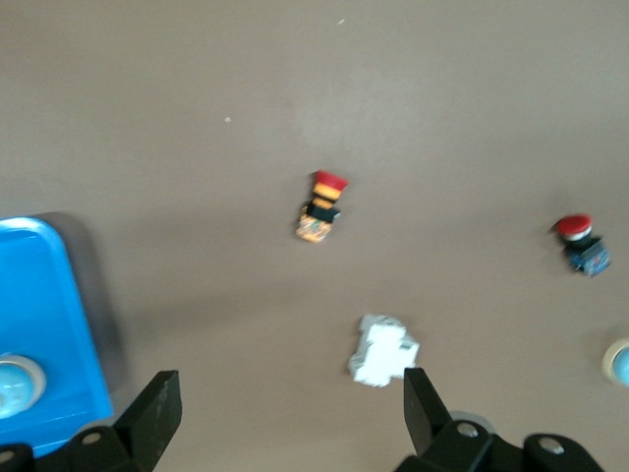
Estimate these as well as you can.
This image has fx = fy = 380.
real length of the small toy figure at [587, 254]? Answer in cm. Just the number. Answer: 8.4
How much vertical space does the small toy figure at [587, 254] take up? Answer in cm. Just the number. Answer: 3.1
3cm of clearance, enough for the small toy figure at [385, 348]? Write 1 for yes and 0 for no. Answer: 0
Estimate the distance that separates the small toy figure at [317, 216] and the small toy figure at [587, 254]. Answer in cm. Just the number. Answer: 35.7
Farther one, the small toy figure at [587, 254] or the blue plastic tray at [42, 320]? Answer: small toy figure
